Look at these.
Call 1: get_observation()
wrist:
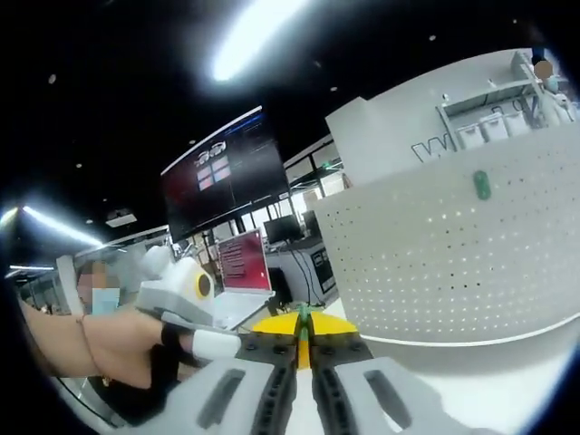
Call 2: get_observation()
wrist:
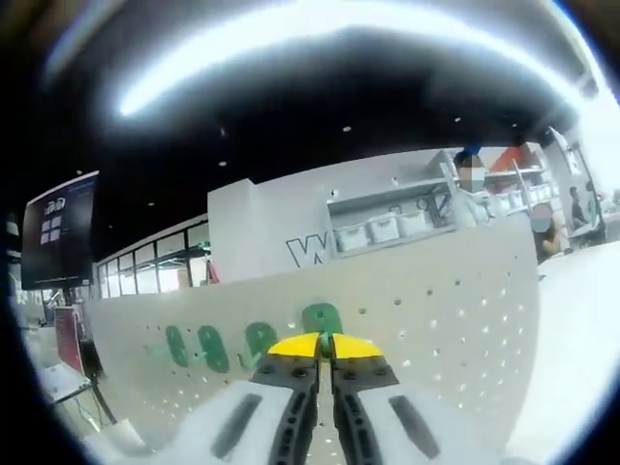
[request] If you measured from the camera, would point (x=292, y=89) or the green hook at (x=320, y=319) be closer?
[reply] the green hook at (x=320, y=319)
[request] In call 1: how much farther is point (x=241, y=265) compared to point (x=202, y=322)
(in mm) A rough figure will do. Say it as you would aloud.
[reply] six hundred two millimetres
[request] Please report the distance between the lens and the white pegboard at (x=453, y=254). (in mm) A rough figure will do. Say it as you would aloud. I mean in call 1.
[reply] two hundred thirty-seven millimetres
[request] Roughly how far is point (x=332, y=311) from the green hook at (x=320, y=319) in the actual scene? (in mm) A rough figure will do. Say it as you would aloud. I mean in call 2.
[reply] eleven millimetres
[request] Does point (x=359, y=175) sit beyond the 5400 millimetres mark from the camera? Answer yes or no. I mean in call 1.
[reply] no
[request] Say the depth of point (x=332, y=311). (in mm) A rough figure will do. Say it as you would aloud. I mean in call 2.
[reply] one hundred thirty-three millimetres
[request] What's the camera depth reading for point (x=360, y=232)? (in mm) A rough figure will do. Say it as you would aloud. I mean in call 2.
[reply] two thousand millimetres
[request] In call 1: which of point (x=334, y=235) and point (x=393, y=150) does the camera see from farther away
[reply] point (x=393, y=150)
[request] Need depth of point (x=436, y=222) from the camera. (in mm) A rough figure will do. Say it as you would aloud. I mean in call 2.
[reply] two thousand four hundred ninety-six millimetres
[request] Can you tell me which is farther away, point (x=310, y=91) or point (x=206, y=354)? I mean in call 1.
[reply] point (x=310, y=91)
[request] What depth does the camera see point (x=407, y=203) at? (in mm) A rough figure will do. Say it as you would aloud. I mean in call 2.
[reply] two thousand five hundred eighty-six millimetres
